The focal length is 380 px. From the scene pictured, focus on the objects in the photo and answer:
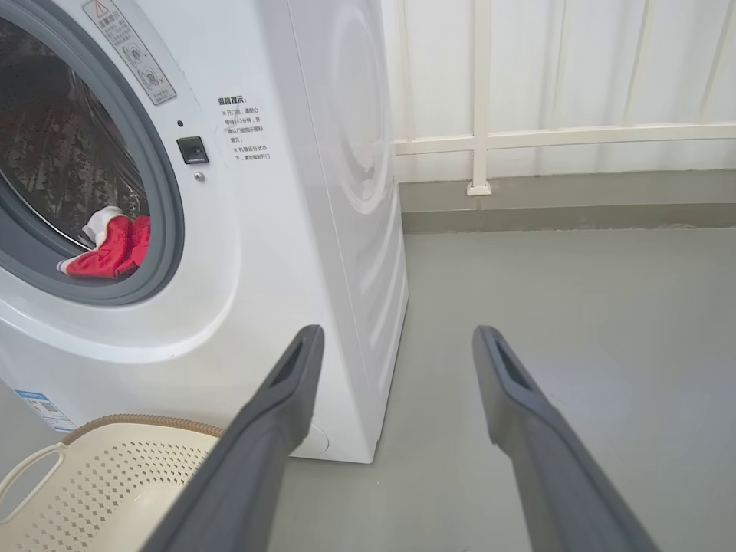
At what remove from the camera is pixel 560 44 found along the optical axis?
2.862 ft

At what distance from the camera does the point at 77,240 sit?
51.6cm

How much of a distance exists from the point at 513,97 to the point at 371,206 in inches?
28.40

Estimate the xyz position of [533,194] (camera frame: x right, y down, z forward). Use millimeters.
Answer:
(468, -231, 1033)

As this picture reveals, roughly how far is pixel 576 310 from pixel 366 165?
1.785ft

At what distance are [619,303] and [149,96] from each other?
2.730ft

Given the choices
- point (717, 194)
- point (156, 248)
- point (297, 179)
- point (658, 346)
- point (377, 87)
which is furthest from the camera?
point (717, 194)

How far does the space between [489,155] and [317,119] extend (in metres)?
0.90

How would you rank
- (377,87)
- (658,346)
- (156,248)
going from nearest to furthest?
(156,248) → (377,87) → (658,346)

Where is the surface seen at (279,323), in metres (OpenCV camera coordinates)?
(-0.089, 0.047, 0.381)

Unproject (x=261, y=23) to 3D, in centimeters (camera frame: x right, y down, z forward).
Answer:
(-6.7, -16.0, 23.5)

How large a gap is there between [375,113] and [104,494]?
0.64 meters

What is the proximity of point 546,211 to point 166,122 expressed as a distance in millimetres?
922

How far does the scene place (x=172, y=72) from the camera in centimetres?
27.8

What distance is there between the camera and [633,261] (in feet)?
2.76

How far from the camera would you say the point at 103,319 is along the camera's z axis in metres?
0.47

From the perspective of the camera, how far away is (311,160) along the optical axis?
0.31 m

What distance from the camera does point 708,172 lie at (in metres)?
1.02

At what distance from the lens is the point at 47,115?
53.3 cm

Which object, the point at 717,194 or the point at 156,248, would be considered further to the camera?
the point at 717,194

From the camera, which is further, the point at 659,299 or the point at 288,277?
the point at 659,299

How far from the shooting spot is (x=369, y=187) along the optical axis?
471 millimetres
